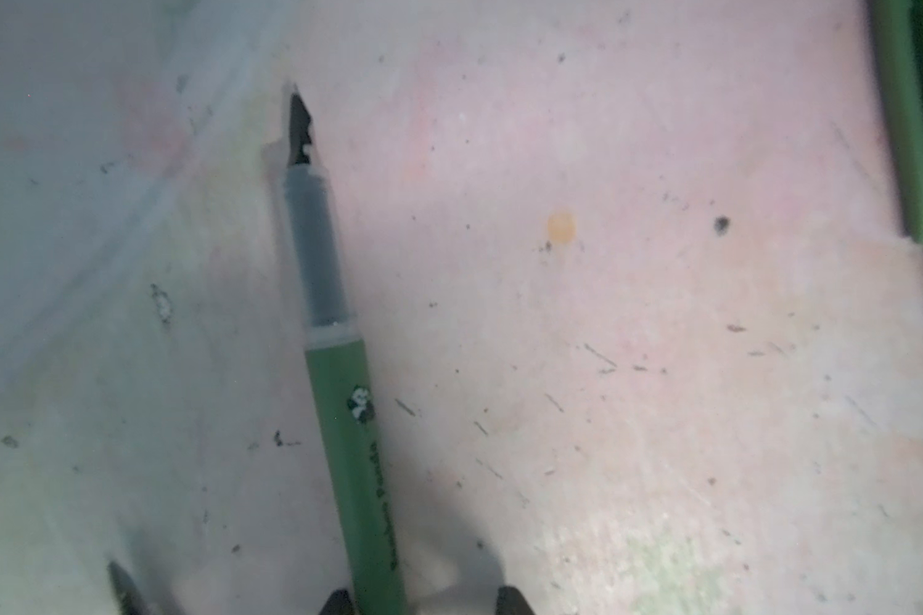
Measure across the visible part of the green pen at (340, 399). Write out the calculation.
Real size ≈ 1.1 cm
Opposite edges: (315, 404), (371, 394)
Apparent size = sqrt((371 - 315)^2 + (404 - 394)^2) = 57 px
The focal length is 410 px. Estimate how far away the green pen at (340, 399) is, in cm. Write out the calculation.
Depth = focal length * real size / apparent size = 410 * 1.1 / 57 = 7.9 cm
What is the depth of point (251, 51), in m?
0.078
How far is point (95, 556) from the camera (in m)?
0.093
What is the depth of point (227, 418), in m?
0.088
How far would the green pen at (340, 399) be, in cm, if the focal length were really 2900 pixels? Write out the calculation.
Depth = focal length * real size / apparent size = 2900 * 1.1 / 57 = 56.0 cm
